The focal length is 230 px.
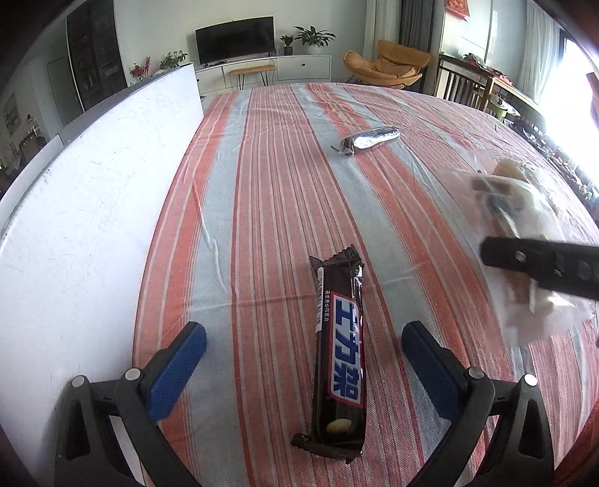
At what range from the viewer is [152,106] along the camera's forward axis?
0.13 m

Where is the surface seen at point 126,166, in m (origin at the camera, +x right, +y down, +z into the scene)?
(-0.115, -0.059, 0.109)

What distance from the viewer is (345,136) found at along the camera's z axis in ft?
0.76

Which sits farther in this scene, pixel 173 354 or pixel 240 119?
pixel 240 119

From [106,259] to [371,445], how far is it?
0.16m

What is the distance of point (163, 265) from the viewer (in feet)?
0.44

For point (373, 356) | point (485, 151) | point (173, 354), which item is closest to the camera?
point (173, 354)

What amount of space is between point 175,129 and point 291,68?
2.57m

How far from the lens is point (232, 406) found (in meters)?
0.09

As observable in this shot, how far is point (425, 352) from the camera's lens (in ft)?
0.26

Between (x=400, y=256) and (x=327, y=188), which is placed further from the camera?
(x=327, y=188)

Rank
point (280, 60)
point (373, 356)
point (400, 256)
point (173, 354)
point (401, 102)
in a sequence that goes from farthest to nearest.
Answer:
point (280, 60)
point (401, 102)
point (400, 256)
point (373, 356)
point (173, 354)

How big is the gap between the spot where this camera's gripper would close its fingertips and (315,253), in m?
0.04

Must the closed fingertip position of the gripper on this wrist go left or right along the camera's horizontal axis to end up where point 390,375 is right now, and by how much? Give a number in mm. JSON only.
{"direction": "right", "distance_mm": 43}

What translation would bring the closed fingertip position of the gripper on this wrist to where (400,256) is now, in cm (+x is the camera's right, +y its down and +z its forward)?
(6.2, -3.5, 0.5)

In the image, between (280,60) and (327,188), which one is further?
(280,60)

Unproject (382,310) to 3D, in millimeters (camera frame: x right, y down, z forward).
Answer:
(43, 28, 116)

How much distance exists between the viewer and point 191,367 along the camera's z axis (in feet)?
0.28

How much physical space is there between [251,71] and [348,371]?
102.62 inches

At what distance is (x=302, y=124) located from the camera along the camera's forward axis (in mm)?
250

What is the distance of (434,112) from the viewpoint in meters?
0.34

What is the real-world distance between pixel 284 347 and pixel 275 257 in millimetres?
54

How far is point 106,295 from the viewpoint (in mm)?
87

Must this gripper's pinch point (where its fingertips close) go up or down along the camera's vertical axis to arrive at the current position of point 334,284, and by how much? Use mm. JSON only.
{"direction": "up", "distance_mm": 22}

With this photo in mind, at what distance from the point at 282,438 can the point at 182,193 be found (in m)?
0.19

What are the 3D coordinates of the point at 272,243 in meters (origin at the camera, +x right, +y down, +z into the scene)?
(-0.019, -0.008, 0.142)

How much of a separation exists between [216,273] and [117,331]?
0.07 metres
